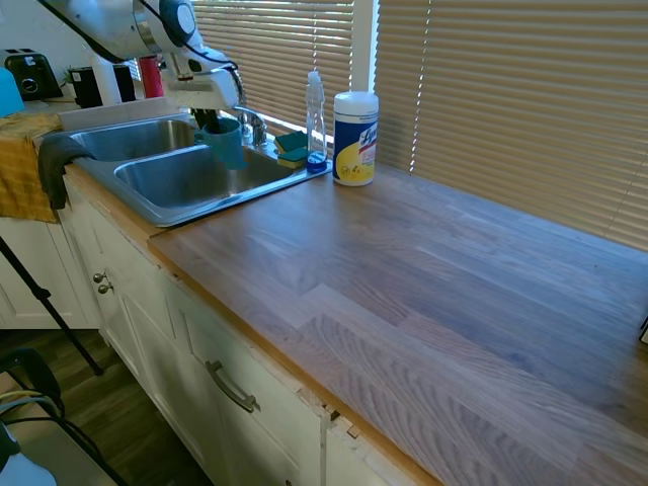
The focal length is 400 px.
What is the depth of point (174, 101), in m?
0.906
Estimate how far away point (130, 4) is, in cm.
67.0
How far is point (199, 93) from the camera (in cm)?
84.3
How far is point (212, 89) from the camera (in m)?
0.816
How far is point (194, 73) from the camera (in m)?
0.804
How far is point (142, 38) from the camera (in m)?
0.688
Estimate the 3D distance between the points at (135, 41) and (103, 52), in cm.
6.5
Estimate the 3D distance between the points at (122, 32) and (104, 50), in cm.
4.9
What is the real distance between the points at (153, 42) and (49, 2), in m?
0.161
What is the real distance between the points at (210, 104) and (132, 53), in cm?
17.3
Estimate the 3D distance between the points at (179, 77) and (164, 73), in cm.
6.3
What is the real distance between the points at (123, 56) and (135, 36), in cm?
5.4
